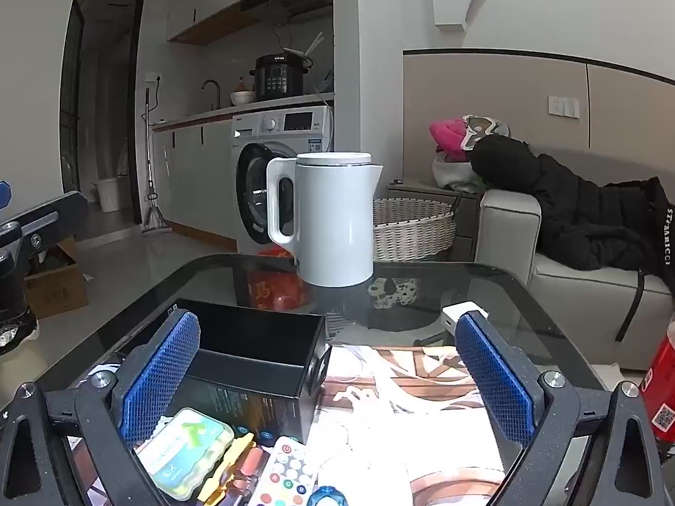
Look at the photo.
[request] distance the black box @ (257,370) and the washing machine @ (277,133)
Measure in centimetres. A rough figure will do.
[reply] ~123 cm
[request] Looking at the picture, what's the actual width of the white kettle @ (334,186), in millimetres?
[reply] ~194 mm
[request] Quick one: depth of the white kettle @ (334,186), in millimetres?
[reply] ~494 mm
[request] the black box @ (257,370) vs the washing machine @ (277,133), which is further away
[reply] the washing machine
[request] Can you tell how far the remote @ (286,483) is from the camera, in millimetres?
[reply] ~168 mm
